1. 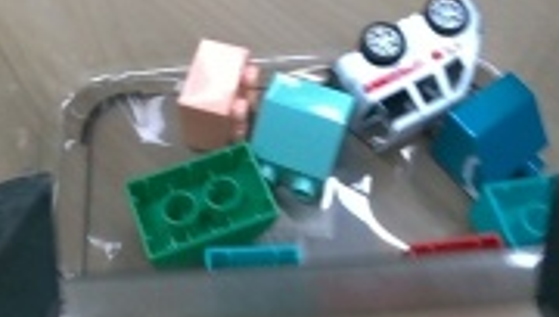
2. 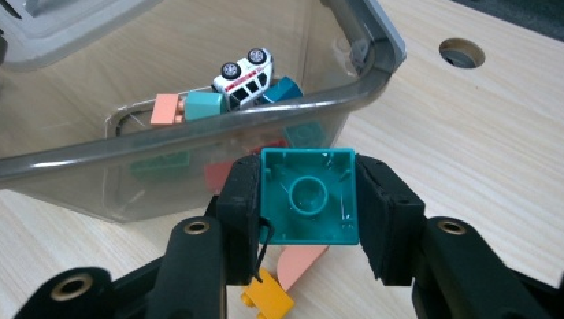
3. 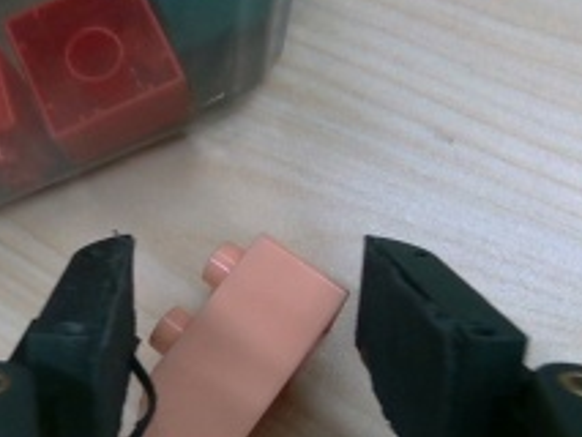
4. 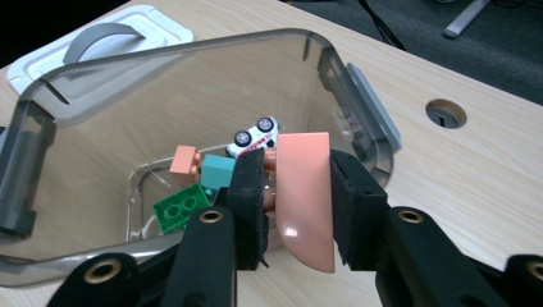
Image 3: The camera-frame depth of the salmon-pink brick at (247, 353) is 101 mm.
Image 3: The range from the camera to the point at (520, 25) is 168 mm.
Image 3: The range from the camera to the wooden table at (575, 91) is 161 mm.
